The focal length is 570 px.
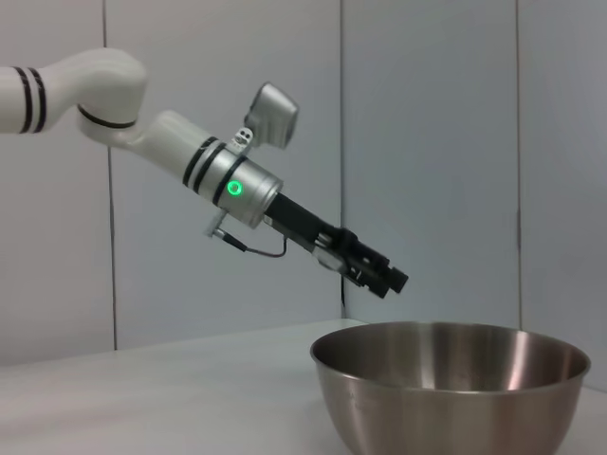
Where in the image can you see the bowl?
(446, 390)

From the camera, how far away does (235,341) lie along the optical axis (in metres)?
0.888

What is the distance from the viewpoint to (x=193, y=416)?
59.6cm

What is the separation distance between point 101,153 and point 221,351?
13.10 inches

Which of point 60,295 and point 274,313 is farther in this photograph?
point 274,313

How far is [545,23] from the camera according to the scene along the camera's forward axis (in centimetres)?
67.2

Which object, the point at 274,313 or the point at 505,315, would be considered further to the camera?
the point at 274,313

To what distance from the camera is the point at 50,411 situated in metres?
0.619

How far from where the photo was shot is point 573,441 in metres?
0.525

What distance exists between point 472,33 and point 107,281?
61.3 cm

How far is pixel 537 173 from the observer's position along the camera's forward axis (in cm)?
68.9

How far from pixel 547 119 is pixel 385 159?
298 millimetres

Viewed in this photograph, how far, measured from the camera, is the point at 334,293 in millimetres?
1037

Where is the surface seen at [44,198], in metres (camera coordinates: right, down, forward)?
(-0.363, -0.041, 0.792)

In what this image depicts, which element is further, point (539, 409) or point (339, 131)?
point (339, 131)

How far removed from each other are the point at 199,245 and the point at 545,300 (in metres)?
0.507

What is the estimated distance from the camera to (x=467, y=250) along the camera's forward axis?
2.591 feet

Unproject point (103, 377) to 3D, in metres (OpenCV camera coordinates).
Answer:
(-0.258, 0.187, 0.726)
